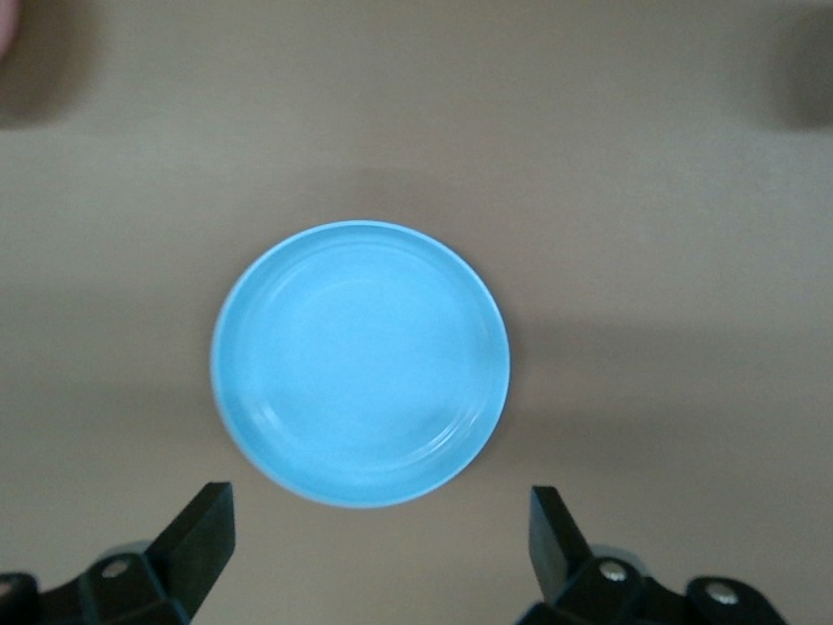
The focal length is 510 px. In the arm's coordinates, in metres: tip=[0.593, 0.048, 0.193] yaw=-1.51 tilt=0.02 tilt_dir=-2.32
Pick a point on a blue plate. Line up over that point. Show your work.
Blue plate: at (361, 363)
Going straight down, the gripper lands at: (397, 362)
Error right in the picture ≈ -0.025 m
Error up in the picture ≈ 0.000 m
Picture right, in the arm's axes = (cos(yaw), sin(yaw)) = (cos(-1.51), sin(-1.51)) = (0.061, -0.998)
Picture up, in the arm's axes = (-sin(yaw), cos(yaw)) = (0.998, 0.061)
Move = error right · picture right + error up · picture up = -0.025 · (0.061, -0.998) + 0.000 · (0.998, 0.061) = (-0.002, 0.025) m
Target = tip + move = (0.593, 0.048) + (-0.002, 0.025) = (0.591, 0.073) m
Length of the move = √((-0.002)² + 0.025²) = 0.025 m
Lined up before moving (within 0.02 m)? 0.025 ≥ 0.02, so no
